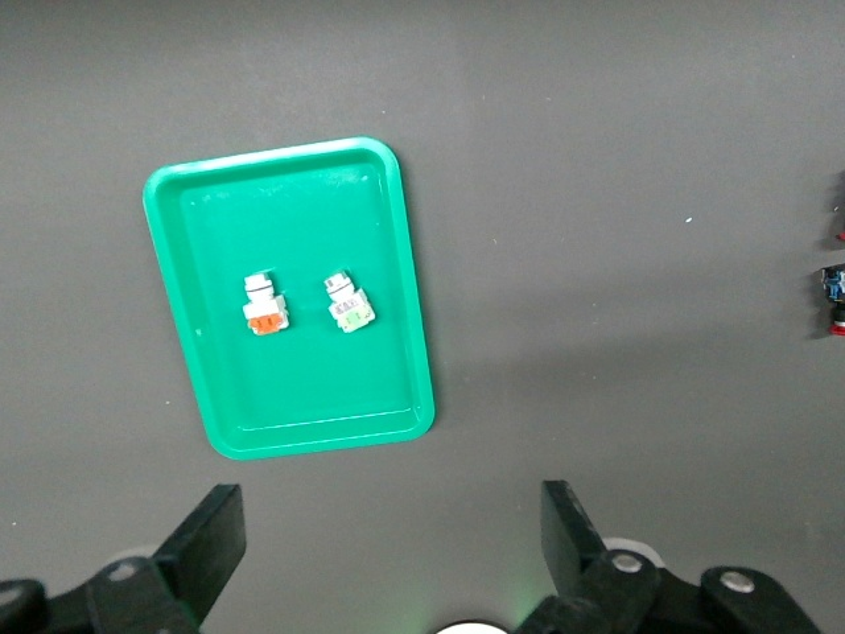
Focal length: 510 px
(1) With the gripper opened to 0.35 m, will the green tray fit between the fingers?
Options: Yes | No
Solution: Yes
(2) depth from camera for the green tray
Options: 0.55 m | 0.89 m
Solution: 0.55 m
